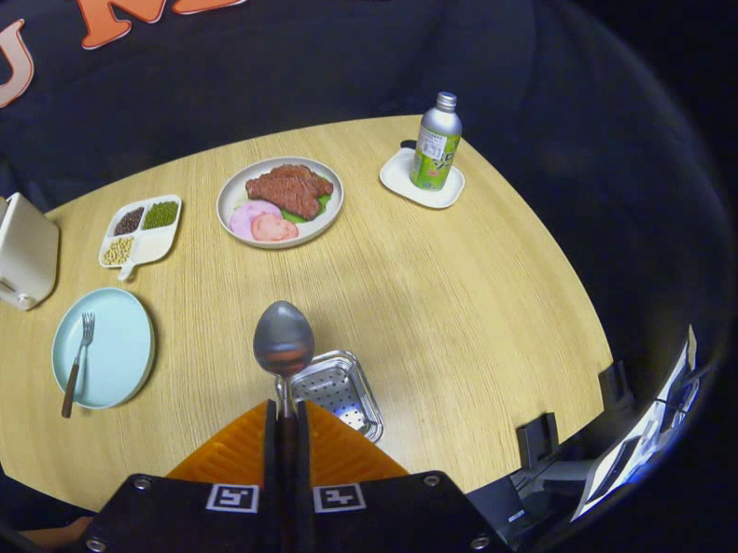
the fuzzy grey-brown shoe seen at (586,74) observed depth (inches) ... Fuzzy grey-brown shoe not visible
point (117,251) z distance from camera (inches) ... 15.3
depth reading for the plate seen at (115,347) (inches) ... 12.1
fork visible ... Y
